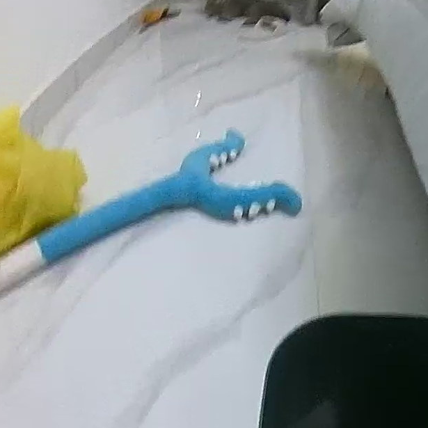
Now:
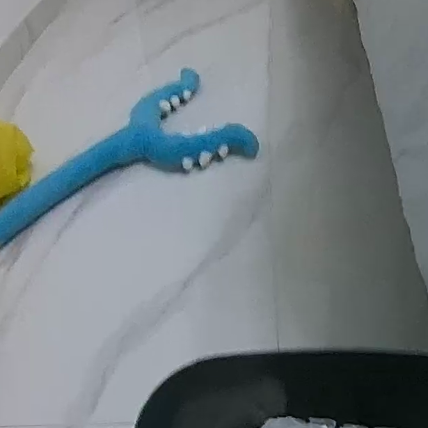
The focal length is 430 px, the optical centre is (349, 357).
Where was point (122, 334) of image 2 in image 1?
[173, 356]
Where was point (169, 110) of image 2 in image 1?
[217, 165]
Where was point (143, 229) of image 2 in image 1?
[194, 265]
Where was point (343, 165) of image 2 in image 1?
[375, 226]
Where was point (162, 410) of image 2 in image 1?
[290, 356]
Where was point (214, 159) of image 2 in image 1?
[261, 211]
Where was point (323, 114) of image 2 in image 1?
[355, 182]
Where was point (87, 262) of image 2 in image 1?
[138, 288]
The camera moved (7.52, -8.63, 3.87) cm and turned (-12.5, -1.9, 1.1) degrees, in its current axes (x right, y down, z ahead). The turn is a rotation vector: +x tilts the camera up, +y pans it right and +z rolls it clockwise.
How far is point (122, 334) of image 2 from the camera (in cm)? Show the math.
Same point in image 1: (173, 356)
Lens distortion: too large to triangulate
Estimated depth: about 50.1 cm
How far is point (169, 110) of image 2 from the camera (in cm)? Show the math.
Same point in image 1: (217, 165)
Lens distortion: too large to triangulate
Estimated depth: about 62.1 cm
